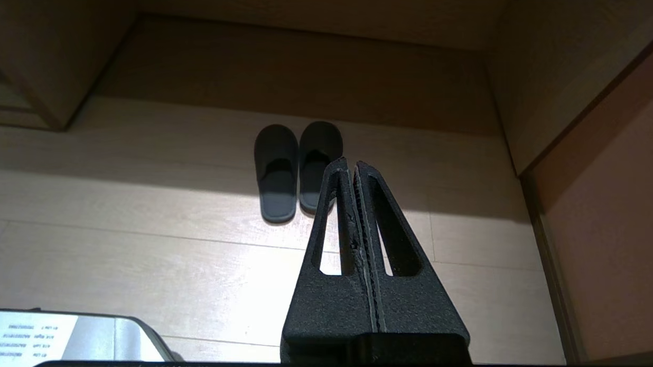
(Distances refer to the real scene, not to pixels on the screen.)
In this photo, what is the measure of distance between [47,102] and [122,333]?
66.0 centimetres

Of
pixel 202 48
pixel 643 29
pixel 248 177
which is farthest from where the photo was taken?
pixel 202 48

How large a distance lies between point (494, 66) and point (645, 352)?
2.660ft

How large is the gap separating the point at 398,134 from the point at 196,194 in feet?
1.795

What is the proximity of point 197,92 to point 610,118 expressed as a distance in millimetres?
967

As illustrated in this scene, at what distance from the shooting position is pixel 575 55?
0.716 m

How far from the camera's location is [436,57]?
3.706ft

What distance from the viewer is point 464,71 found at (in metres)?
1.103

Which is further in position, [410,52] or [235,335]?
[410,52]

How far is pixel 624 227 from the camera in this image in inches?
23.24

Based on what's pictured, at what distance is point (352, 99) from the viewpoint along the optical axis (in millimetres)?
998

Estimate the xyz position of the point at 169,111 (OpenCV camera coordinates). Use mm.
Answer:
(-427, -195, 919)

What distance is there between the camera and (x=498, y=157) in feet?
3.026

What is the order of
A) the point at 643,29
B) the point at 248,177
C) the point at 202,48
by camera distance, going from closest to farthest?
the point at 643,29 → the point at 248,177 → the point at 202,48

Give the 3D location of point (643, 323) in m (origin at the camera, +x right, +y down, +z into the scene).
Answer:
(0.512, 0.227, 0.546)

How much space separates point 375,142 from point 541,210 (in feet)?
1.411

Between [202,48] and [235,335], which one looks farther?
[202,48]

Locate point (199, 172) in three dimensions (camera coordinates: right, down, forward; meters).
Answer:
(-0.309, -0.026, 0.826)

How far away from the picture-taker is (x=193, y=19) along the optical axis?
113.6 centimetres

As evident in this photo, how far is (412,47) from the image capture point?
45.32 inches

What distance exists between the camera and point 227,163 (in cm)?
84.5

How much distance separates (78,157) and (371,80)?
818mm

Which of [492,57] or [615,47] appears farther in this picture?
[492,57]
